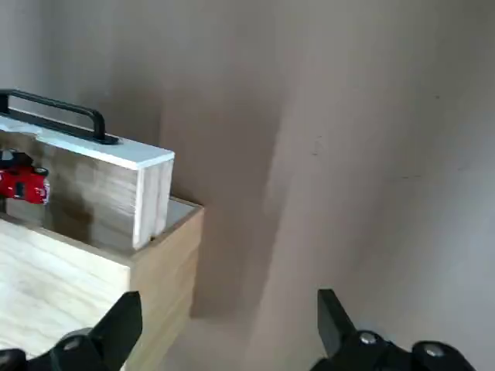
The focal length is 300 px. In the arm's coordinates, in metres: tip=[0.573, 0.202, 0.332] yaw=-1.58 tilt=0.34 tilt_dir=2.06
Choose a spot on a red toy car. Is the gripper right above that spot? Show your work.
Red toy car: at (23, 181)
Where the gripper would land: (306, 166)
Offset right in the picture ≈ -0.370 m
Offset up in the picture ≈ -0.007 m
Picture right, in the arm's axes = (cos(yaw), sin(yaw)) = (cos(-1.58), sin(-1.58)) = (-0.009, -1.000)
Picture up, in the arm's axes = (-sin(yaw), cos(yaw)) = (1.000, -0.009)
Move = offset right × picture right + offset up × picture up = -0.370 × (-0.009, -1.000) + (-0.007) × (1.000, -0.009) = (-0.004, 0.370) m
Target = tip + move = (0.573, 0.202) + (-0.004, 0.370) = (0.569, 0.572) m
Length of the move = √((-0.004)² + 0.370²) = 0.370 m
Lined up (within 0.02 m)? 0.370 ≥ 0.02, so no
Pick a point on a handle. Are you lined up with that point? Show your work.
Handle: at (98, 135)
Where the gripper would land: (306, 166)
Offset right in the picture ≈ -0.238 m
Offset up in the picture ≈ 0.058 m
Picture right, in the arm's axes = (cos(yaw), sin(yaw)) = (cos(-1.58), sin(-1.58)) = (-0.009, -1.000)
Picture up, in the arm's axes = (-sin(yaw), cos(yaw)) = (1.000, -0.009)
Move = offset right × picture right + offset up × picture up = -0.238 × (-0.009, -1.000) + 0.058 × (1.000, -0.009) = (0.060, 0.237) m
Target = tip + move = (0.573, 0.202) + (0.060, 0.237) = (0.633, 0.439) m
Length of the move = √(0.060² + 0.237²) = 0.244 m
Lined up (within 0.02 m)? 0.244 ≥ 0.02, so no
